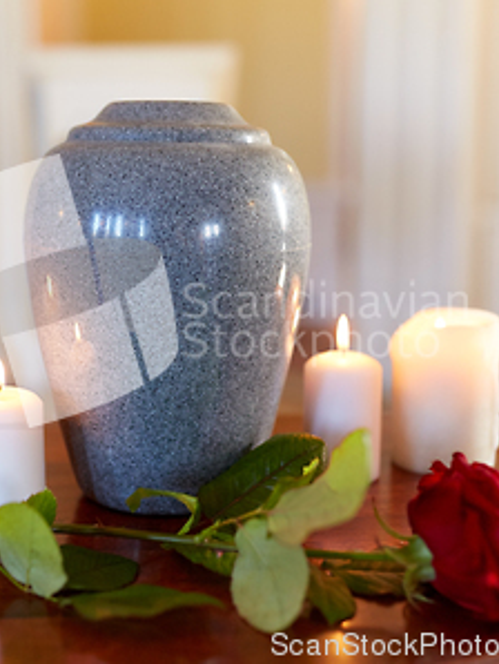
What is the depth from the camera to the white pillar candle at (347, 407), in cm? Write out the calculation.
Edge pixels: (341, 315), (376, 478)
Real size across the line of sight ~ 13.5 cm
Apparent size = sqrt((376 - 341)**2 + (478 - 315)**2) = 167 px
Focal length ~ 910 px
Distance from the camera = focal length * real size / apparent size = 910 * 13.5 / 167 = 73.6 cm
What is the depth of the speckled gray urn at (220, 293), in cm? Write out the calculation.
Edge pixels: (177, 102), (192, 493)
Real size across the line of sight ~ 27.7 cm
Apparent size = sqrt((192 - 177)**2 + (493 - 102)**2) = 391 px
Distance from the camera = focal length * real size / apparent size = 910 * 27.7 / 391 = 64.5 cm
